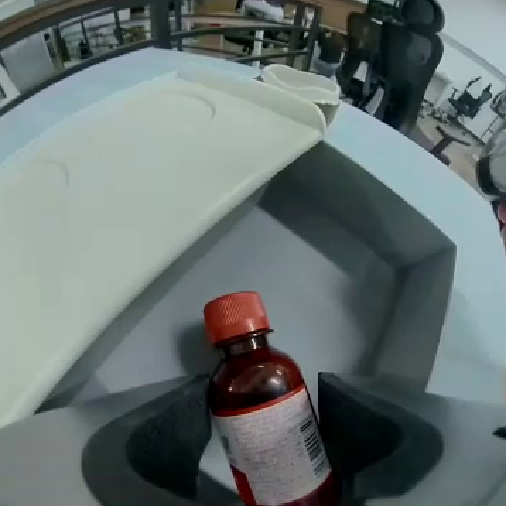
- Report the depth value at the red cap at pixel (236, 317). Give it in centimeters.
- approx. 8.7 cm
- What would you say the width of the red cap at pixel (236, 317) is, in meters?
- approx. 0.018 m
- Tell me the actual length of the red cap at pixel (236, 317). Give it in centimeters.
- approx. 2.8 cm
